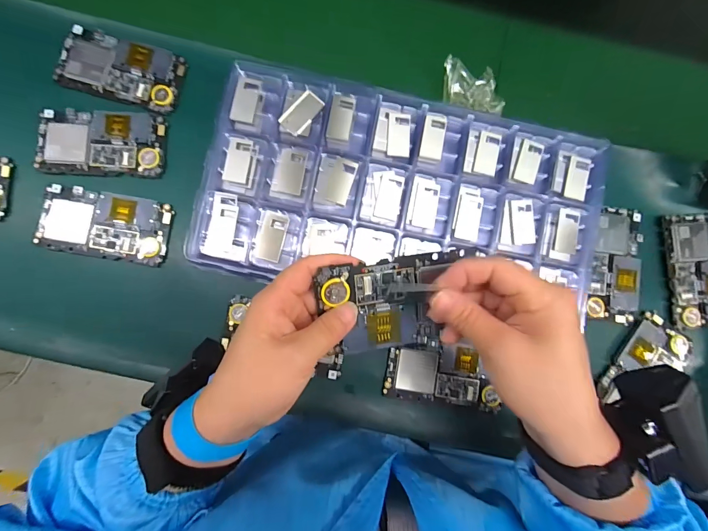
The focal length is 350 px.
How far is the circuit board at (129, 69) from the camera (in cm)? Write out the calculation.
Endpoints: (60, 52), (182, 87)
True size ≈ 13.4 cm
Size in the image = √((182 - 60)² + (87 - 52)²) = 127 px
Distance = focal length × true size / size in the image = 350 × 13.4 / 127 = 36.9 cm
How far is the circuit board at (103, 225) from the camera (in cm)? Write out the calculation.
Endpoints: (39, 214), (169, 237)
True size ≈ 13.5 cm
Size in the image = √((169 - 39)² + (237 - 214)²) = 132 px
Distance = focal length × true size / size in the image = 350 × 13.5 / 132 = 35.8 cm
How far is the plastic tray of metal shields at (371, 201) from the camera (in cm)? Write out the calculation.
Endpoints: (205, 159), (595, 239)
True size ≈ 39.3 cm
Size in the image = √((595 - 205)² + (239 - 159)²) = 398 px
Distance = focal length × true size / size in the image = 350 × 39.3 / 398 = 34.6 cm
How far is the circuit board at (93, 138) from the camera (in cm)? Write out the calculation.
Endpoints: (37, 138), (166, 145)
True size ≈ 13.4 cm
Size in the image = √((166 - 37)² + (145 - 138)²) = 129 px
Distance = focal length × true size / size in the image = 350 × 13.4 / 129 = 36.4 cm
